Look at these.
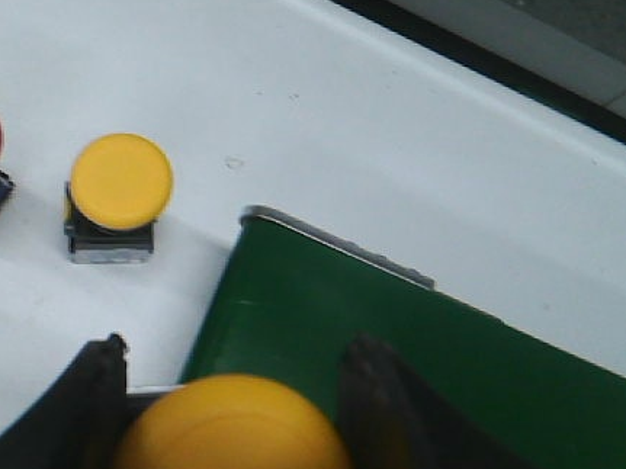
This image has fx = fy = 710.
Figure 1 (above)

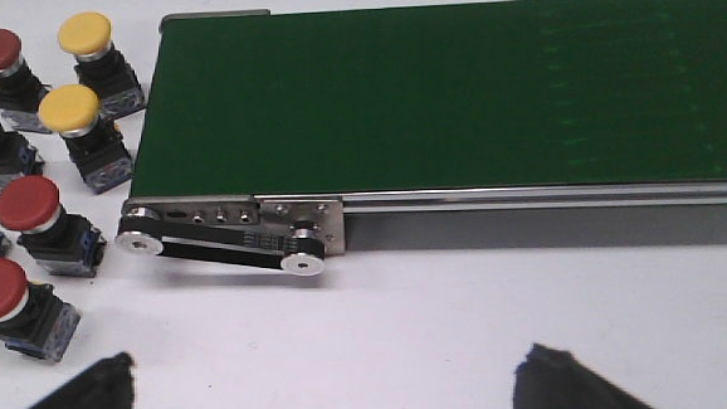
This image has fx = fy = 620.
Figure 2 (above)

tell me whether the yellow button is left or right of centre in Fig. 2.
left
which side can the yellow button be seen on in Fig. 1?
left
